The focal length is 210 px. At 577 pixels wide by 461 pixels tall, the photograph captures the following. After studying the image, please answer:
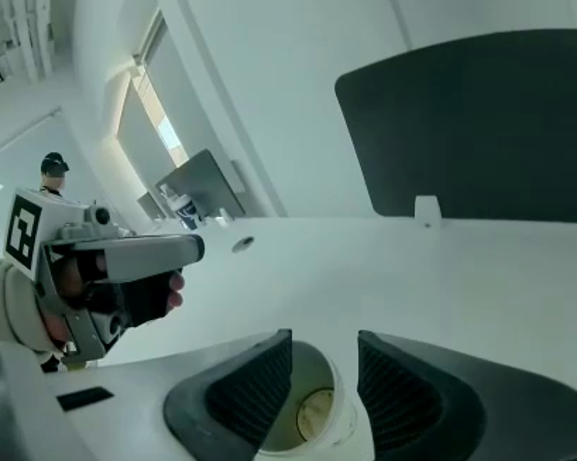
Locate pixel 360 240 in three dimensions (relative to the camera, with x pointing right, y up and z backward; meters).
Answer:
(0.126, -0.018, -0.360)

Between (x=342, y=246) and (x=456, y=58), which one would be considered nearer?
(x=456, y=58)

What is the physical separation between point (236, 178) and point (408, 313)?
25.20 inches

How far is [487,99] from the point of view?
0.531 feet

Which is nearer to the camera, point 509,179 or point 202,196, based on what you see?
point 509,179

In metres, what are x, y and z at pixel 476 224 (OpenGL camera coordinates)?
(0.280, 0.009, -0.249)

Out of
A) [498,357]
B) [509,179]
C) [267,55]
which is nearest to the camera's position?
[498,357]

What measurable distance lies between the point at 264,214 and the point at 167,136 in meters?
0.93

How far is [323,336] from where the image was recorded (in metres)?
0.26

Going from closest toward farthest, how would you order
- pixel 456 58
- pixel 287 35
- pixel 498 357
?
pixel 498 357 → pixel 456 58 → pixel 287 35

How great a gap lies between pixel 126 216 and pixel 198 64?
2.11 m

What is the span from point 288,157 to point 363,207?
0.24 m

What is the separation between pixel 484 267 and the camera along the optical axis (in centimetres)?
19.9

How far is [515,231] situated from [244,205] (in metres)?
0.74

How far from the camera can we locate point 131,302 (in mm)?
172

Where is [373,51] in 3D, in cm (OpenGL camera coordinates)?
(13.7, 31.5, -28.8)

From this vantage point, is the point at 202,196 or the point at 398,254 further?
the point at 202,196

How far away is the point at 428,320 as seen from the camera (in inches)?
7.80

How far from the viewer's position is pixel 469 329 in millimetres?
164

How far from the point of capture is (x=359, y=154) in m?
0.32

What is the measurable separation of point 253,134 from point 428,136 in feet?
1.52

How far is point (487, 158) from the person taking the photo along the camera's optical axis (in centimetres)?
19.8

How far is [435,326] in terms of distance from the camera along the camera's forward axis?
0.19 m
